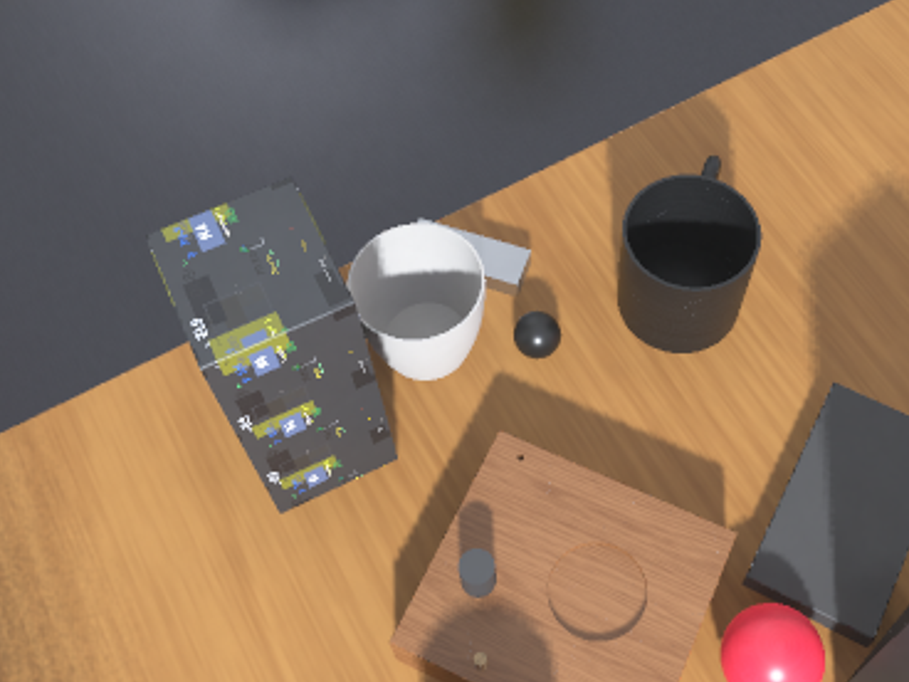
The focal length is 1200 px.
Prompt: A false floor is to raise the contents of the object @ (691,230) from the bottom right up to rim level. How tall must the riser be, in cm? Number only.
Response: 7.3

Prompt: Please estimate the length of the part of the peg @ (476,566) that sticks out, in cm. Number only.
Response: 2.4

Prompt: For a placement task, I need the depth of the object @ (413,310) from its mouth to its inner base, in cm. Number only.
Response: 7.2

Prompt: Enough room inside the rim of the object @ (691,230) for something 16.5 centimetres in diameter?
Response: No.

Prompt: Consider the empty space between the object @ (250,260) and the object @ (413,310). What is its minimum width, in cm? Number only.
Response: 0.9

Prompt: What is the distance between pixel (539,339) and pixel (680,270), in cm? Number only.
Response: 11.0

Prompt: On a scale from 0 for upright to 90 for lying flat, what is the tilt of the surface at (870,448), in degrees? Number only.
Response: 90

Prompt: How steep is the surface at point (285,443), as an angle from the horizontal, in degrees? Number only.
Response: 90

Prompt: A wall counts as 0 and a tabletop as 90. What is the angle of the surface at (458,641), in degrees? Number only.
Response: 90

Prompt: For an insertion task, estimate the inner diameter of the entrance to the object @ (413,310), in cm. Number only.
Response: 7.6

